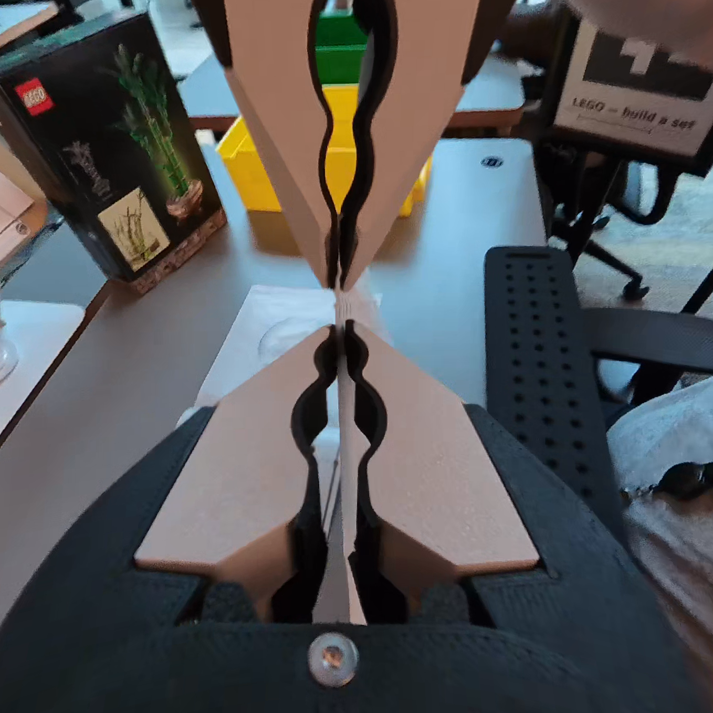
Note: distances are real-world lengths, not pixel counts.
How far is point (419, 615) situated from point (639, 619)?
1.17 inches

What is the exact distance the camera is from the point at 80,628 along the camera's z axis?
2.17 inches

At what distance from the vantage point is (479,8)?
102 mm

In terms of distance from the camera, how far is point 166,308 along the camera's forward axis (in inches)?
21.61

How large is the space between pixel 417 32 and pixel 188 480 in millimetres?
111

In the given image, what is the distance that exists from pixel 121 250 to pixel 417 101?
0.52 meters

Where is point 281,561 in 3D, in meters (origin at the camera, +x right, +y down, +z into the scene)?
(-0.013, 0.034, 0.069)

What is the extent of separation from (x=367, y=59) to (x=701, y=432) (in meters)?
0.39

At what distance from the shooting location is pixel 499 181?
2.206 ft

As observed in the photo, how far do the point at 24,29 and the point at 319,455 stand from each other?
2.30 m

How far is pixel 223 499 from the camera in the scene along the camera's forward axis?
73mm

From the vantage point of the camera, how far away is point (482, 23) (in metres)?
0.10

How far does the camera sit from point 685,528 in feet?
1.07

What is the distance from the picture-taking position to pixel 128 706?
0.04 m

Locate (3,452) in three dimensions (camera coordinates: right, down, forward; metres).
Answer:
(-0.371, 0.102, 0.430)

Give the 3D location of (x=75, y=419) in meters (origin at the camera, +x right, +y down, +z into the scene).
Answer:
(-0.308, 0.070, 0.451)

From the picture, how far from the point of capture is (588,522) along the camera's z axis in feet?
0.23
